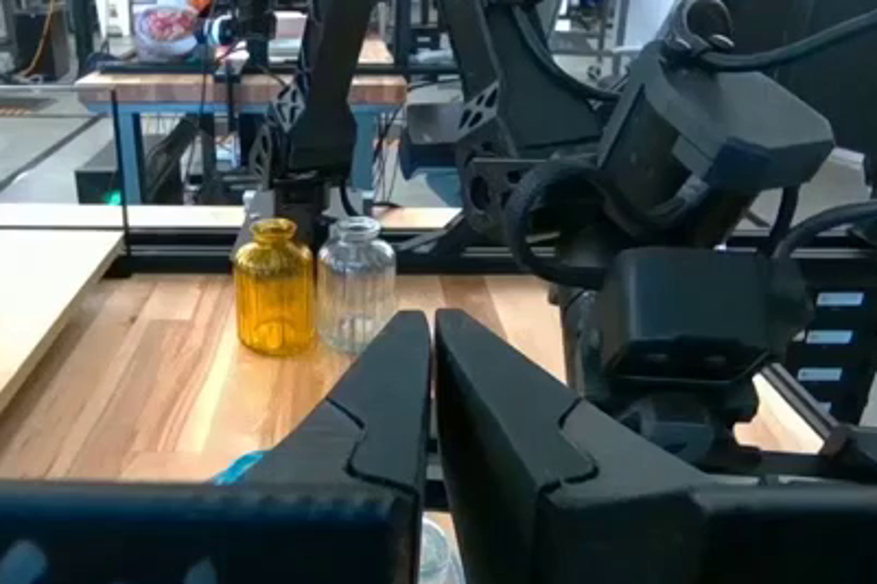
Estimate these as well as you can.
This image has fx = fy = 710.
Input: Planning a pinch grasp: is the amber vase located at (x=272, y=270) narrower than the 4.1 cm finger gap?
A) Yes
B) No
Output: B
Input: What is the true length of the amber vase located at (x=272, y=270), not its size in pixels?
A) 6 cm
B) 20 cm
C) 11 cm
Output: C
